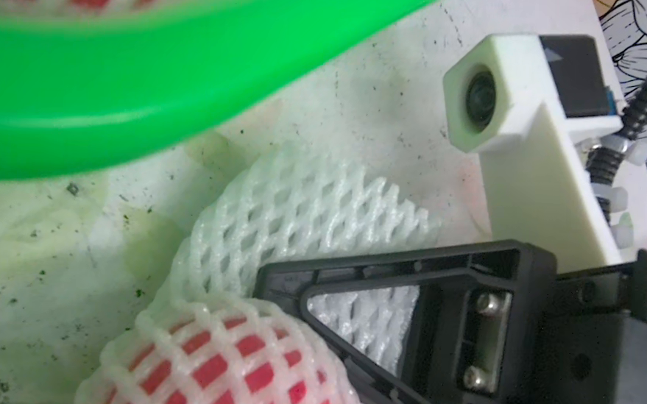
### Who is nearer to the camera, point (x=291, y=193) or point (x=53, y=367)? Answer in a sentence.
Comparing how far point (x=291, y=193) and point (x=53, y=367) are from the camera, the nearer is point (x=53, y=367).

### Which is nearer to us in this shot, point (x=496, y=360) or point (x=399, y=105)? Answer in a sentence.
In this photo, of point (x=496, y=360) and point (x=399, y=105), the one closer to the camera is point (x=496, y=360).

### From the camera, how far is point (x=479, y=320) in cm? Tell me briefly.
From the lens, point (x=479, y=320) is about 14.8 centimeters away.

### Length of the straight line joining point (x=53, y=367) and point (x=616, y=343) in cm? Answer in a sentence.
The real-world distance between point (x=53, y=367) and point (x=616, y=343) is approximately 14.5 centimeters.

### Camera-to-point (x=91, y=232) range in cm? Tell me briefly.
Point (x=91, y=232) lies at roughly 14.2 centimeters from the camera.

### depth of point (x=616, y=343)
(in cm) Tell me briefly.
The photo places point (x=616, y=343) at a depth of 12.2 centimeters.

